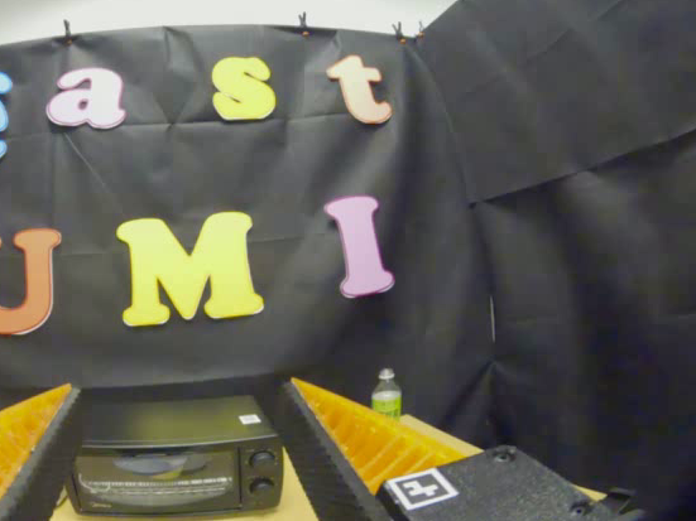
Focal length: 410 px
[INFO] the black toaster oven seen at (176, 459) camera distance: 0.475 m
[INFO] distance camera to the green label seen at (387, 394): 0.785 m
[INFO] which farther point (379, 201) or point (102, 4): Point (102, 4)
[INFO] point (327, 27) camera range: 1.400 m
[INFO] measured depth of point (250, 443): 0.521 m
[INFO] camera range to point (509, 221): 1.174 m
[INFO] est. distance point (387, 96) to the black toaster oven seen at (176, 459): 1.339 m
